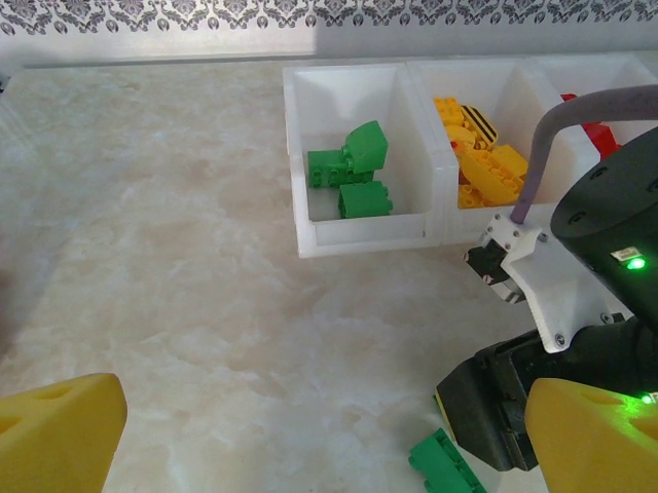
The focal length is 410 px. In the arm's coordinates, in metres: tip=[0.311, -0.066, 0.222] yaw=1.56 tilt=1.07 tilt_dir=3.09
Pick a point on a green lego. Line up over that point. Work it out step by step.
Green lego: at (360, 199)
Where the gripper would land: (304, 482)
Offset right in the picture ≈ 0.042 m
Offset up in the picture ≈ 0.214 m
Picture right, in the arm's axes = (cos(yaw), sin(yaw)) = (cos(1.56), sin(1.56)) = (0.011, 1.000)
Picture up, in the arm's axes = (-sin(yaw), cos(yaw)) = (-1.000, 0.011)
Move = offset right × picture right + offset up × picture up = 0.042 × (0.011, 1.000) + 0.214 × (-1.000, 0.011) = (-0.214, 0.044) m
Goal = tip + move = (0.311, -0.066) + (-0.214, 0.044) = (0.097, -0.022) m
Length of the move = √((-0.214)² + 0.044²) = 0.218 m
Lined up already (within 0.02 m)? 0.218 ≥ 0.02, so no
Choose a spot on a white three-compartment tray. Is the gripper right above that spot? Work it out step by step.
White three-compartment tray: at (330, 100)
Where the gripper would land: (304, 482)
Offset right in the picture ≈ 0.015 m
Offset up in the picture ≈ 0.332 m
Picture right, in the arm's axes = (cos(yaw), sin(yaw)) = (cos(1.56), sin(1.56)) = (0.011, 1.000)
Picture up, in the arm's axes = (-sin(yaw), cos(yaw)) = (-1.000, 0.011)
Move = offset right × picture right + offset up × picture up = 0.015 × (0.011, 1.000) + 0.332 × (-1.000, 0.011) = (-0.332, 0.019) m
Goal = tip + move = (0.311, -0.066) + (-0.332, 0.019) = (-0.021, -0.047) m
Length of the move = √((-0.332)² + 0.019²) = 0.333 m
Lined up (within 0.02 m)? 0.333 ≥ 0.02, so no
